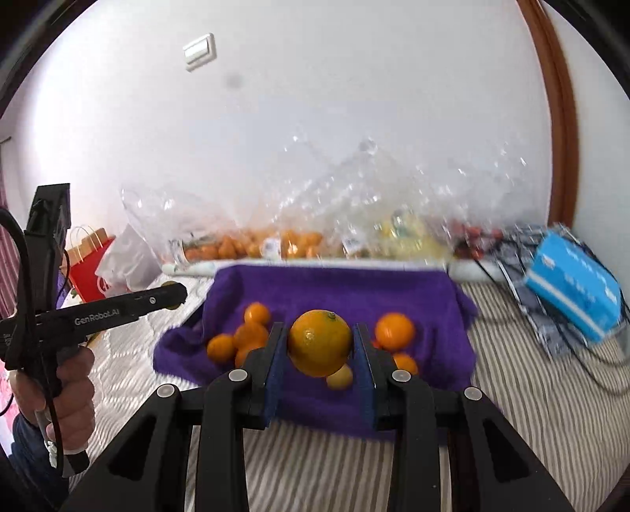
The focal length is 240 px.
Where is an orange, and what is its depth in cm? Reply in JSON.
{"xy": [320, 342], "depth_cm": 10.7}
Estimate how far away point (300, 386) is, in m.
0.223
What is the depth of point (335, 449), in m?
0.166
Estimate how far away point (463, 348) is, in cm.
18.3
